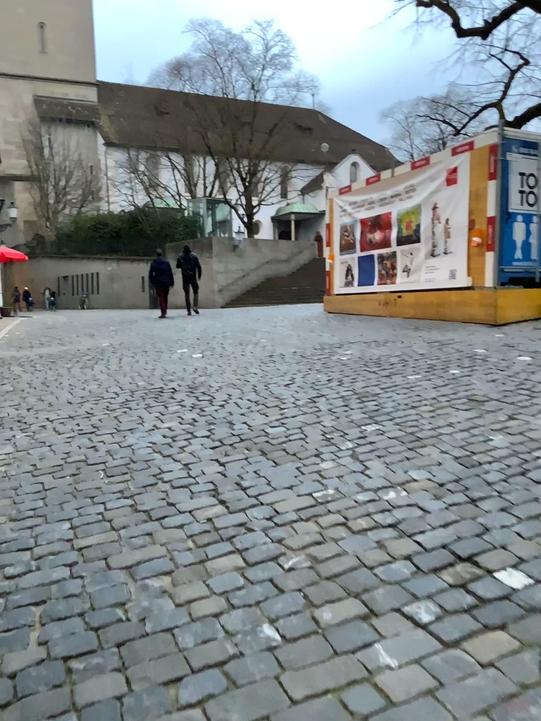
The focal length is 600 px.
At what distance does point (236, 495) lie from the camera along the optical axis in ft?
10.5

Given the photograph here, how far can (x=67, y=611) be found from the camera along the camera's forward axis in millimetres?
2205

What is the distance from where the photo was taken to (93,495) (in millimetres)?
3271

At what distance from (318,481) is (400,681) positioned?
61.8 inches

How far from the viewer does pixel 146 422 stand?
15.3ft

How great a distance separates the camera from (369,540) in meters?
2.64

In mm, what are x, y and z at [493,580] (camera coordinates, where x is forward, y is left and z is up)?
(2293, -857, -872)

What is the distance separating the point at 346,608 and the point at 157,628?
67 centimetres

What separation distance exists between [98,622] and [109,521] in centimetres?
84

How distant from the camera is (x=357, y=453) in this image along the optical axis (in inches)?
147

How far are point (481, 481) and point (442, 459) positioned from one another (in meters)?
0.37

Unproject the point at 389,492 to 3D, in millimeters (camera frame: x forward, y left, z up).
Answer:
(3125, -624, -733)

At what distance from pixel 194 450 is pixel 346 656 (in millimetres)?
2221

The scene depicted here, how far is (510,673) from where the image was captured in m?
1.80

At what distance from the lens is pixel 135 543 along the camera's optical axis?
8.84 feet

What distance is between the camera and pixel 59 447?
4.16m

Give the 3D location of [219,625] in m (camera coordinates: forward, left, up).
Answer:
(2.08, 0.17, -0.95)
